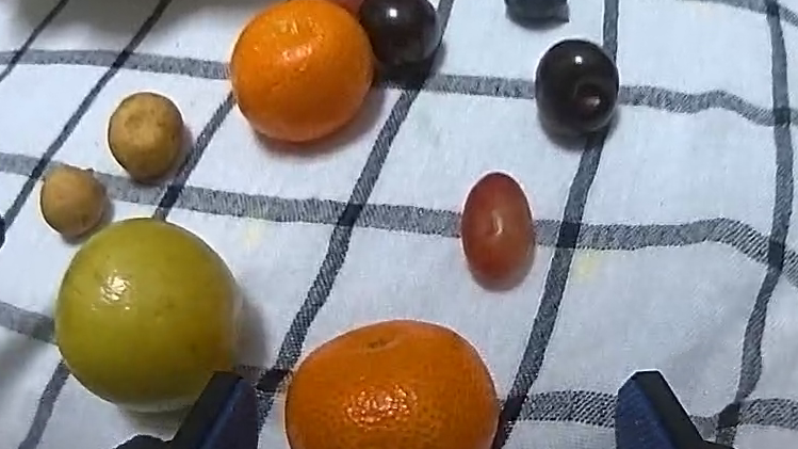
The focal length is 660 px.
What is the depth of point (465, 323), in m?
0.167
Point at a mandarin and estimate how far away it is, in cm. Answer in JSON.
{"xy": [394, 403], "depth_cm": 12.2}
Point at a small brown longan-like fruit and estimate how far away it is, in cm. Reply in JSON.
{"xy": [75, 202], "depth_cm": 18.0}
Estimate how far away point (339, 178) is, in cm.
19.4
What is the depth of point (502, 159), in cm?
19.3
